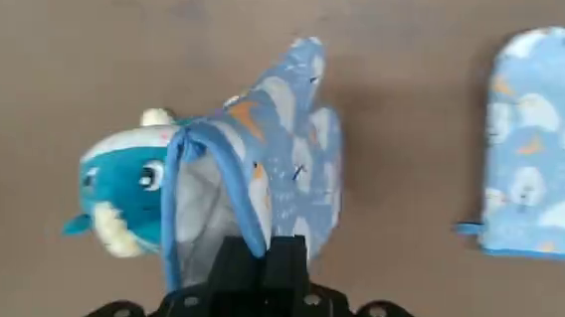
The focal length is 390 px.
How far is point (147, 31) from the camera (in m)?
0.455
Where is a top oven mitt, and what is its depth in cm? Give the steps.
Position in the image: (543, 209)
Edge pixels: (526, 255), (562, 28)
Size in pixels = sqrt((562 - 526)^2 + (255 - 28)^2) = 230 px
Real size: about 26.1 cm
Distance = focal length * real size / size in pixels = 390 * 26.1 / 230 = 44.3 cm
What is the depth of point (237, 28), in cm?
44.2
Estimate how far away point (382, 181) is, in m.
0.468
